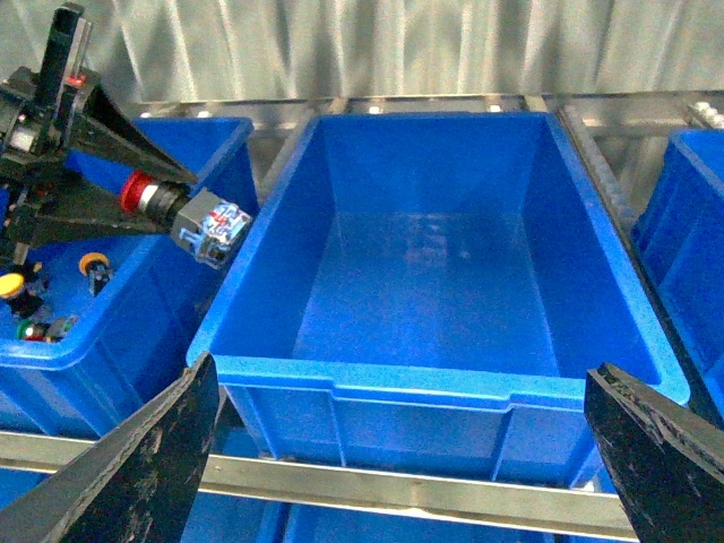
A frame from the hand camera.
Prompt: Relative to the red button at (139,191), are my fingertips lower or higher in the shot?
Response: lower

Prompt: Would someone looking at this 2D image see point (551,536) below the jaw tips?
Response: yes

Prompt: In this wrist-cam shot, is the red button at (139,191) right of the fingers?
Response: no

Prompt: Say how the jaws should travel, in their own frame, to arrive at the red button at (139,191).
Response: 14.7 cm left, then 2.4 cm down, then 19.1 cm forward

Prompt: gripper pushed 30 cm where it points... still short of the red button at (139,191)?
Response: no

